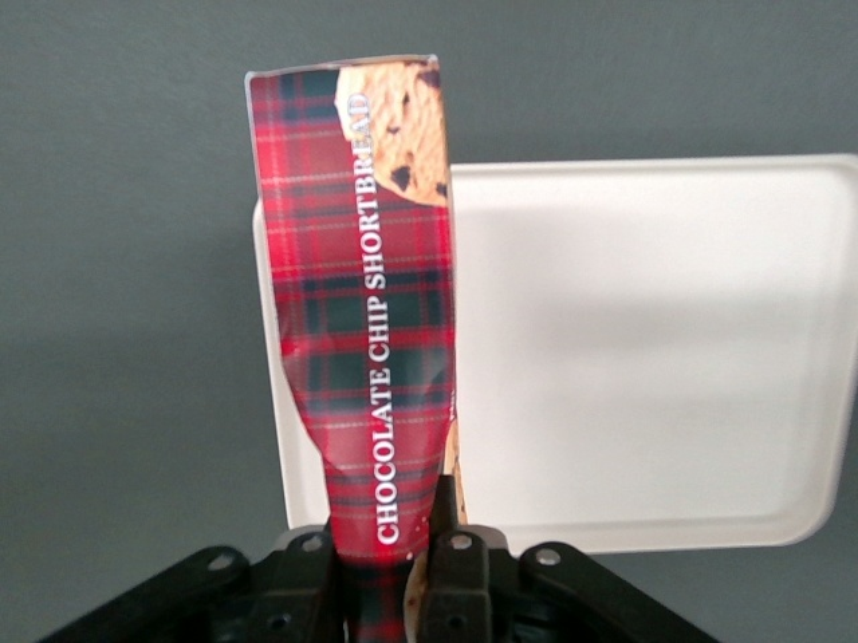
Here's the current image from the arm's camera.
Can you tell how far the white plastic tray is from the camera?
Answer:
It's 338 mm away.
